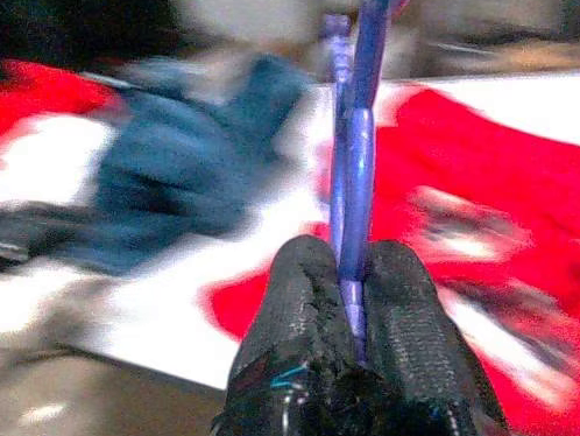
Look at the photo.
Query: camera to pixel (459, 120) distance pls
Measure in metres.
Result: 0.560 metres
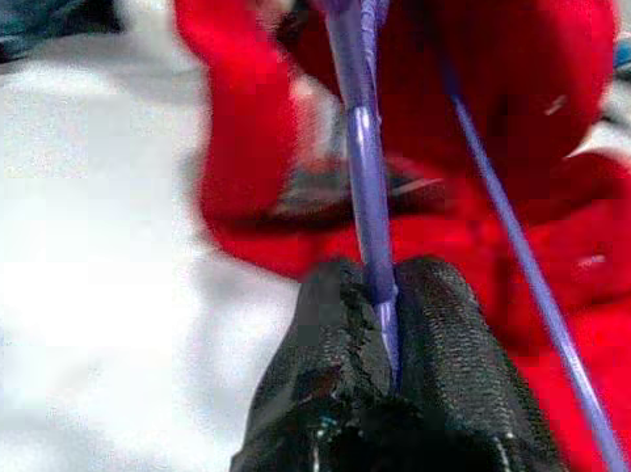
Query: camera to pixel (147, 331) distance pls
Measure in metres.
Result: 0.157 metres
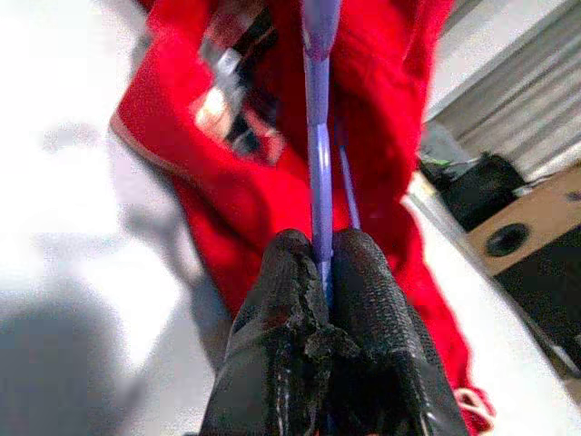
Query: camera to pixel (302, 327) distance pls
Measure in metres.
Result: 0.062 metres
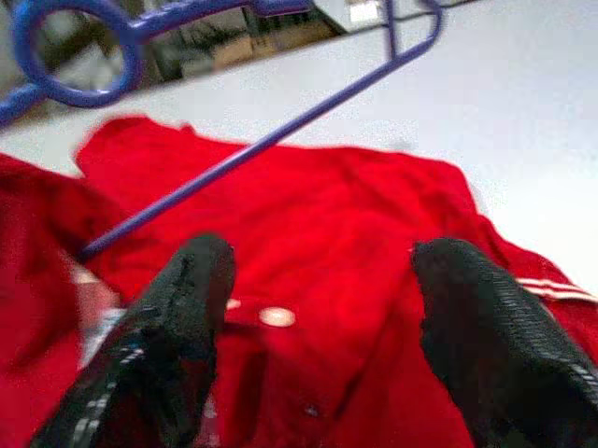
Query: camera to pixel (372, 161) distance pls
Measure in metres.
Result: 0.311 metres
